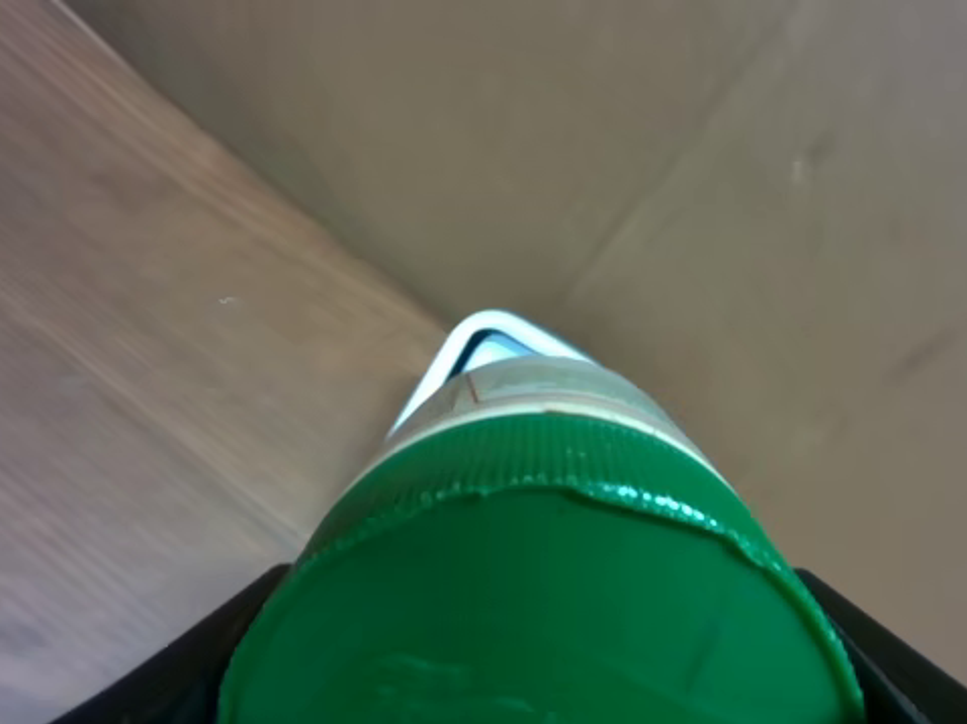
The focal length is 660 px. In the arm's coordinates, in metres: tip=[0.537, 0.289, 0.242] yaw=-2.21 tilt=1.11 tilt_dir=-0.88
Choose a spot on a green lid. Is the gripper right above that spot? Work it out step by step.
Green lid: at (541, 583)
Going straight down, the gripper lands at: (549, 602)
Error right in the image ≈ -0.015 m
Error up in the image ≈ -0.008 m (as if seen from straight overhead; perspective puts the point's pixel above the landing spot)
Image right, in the arm's axes = (cos(yaw), sin(yaw)) = (cos(-2.21), sin(-2.21)) = (-0.597, -0.803)
Image up, in the arm's axes = (-sin(yaw), cos(yaw)) = (0.803, -0.597)
Move = error right × image right + error up × image up = -0.015 × (-0.597, -0.803) + (-0.008) × (0.803, -0.597) = (0.003, 0.017) m
Target = tip + move = (0.537, 0.289) + (0.003, 0.017) = (0.540, 0.306) m
Length of the move = √(0.003² + 0.017²) = 0.017 m
Lined up (within 0.02 m)? 0.017 < 0.02, so yes
